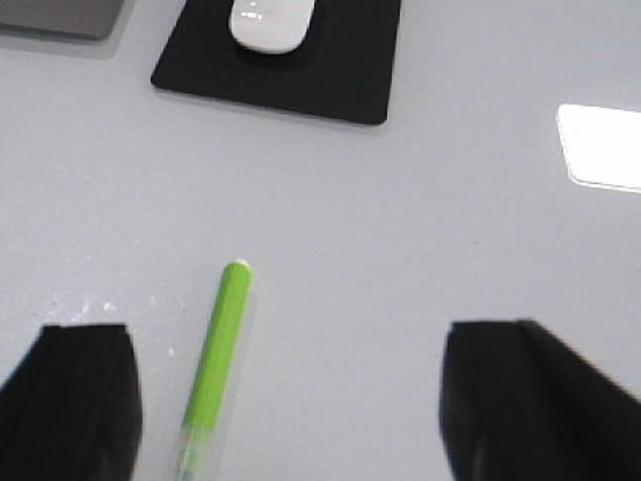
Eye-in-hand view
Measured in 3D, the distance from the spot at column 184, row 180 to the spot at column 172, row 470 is one hundred seventy-nine millimetres.
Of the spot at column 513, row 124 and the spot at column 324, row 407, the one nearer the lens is the spot at column 324, row 407.
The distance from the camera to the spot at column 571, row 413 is ninety-two millimetres.
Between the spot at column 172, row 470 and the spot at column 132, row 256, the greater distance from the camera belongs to the spot at column 132, row 256.
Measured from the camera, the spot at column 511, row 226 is four hundred eighty-two millimetres away.
